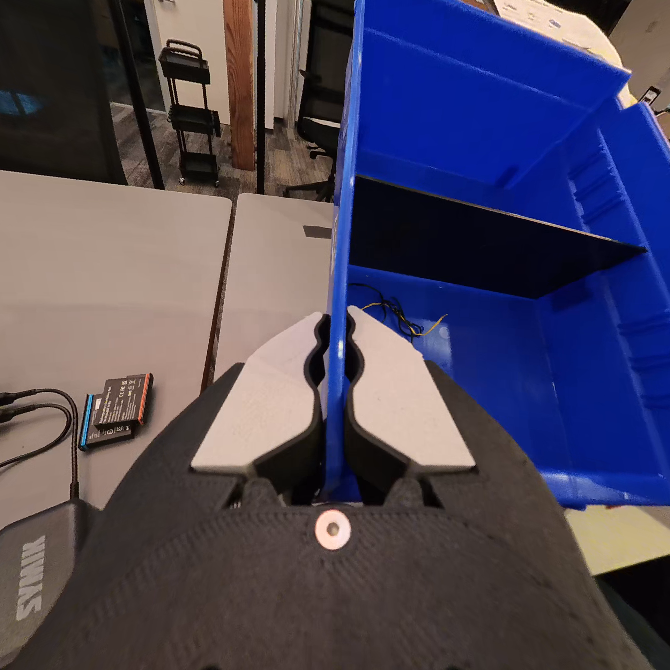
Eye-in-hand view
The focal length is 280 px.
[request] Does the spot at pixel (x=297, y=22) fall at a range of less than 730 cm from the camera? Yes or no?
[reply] Yes.
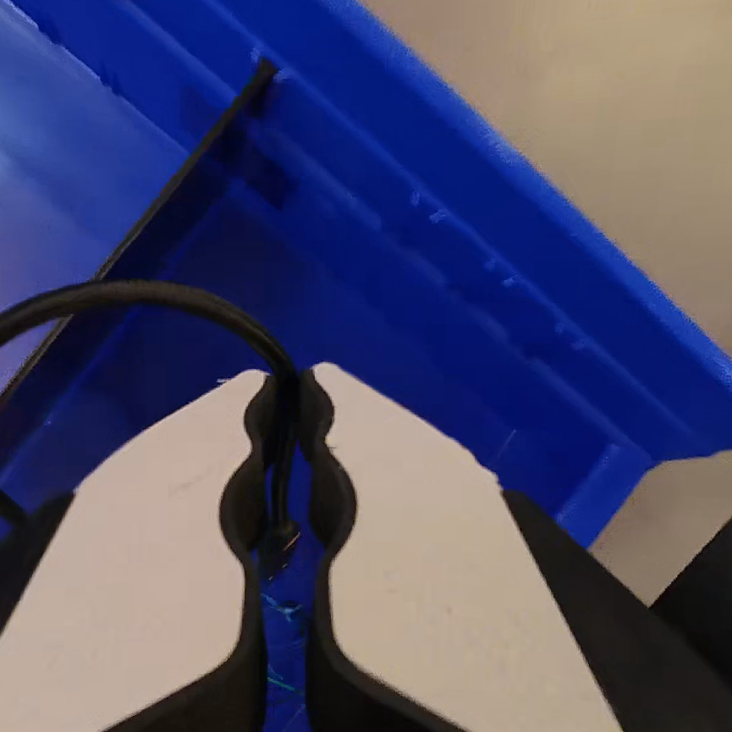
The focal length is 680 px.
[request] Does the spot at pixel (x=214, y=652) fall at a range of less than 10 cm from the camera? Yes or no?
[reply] Yes.
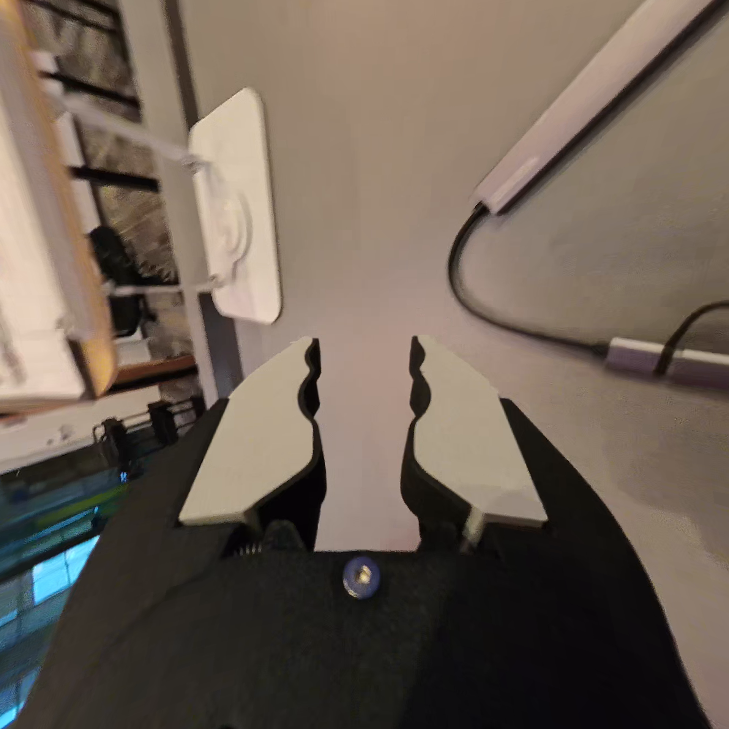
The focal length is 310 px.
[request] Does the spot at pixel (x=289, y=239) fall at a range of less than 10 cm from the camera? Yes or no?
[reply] No.
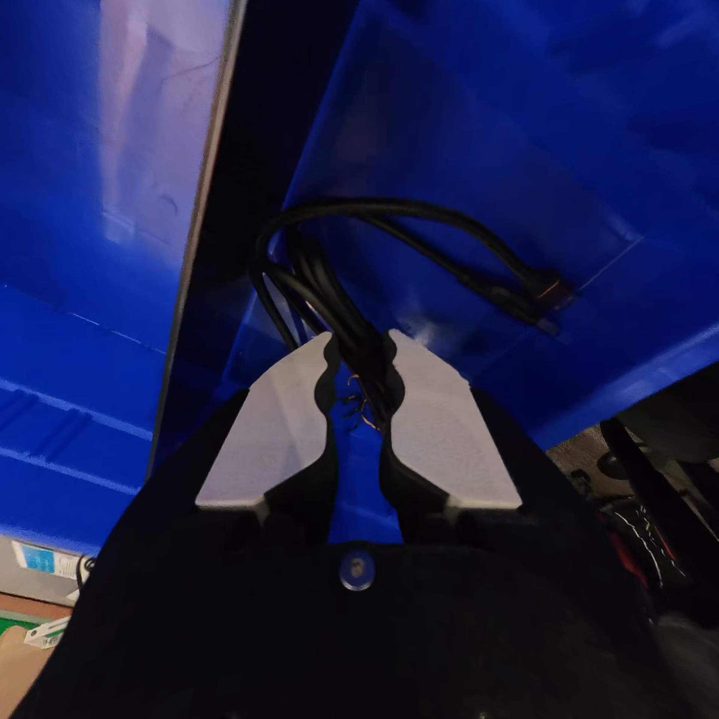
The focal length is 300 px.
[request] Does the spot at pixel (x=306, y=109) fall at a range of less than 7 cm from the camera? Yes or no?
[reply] No.
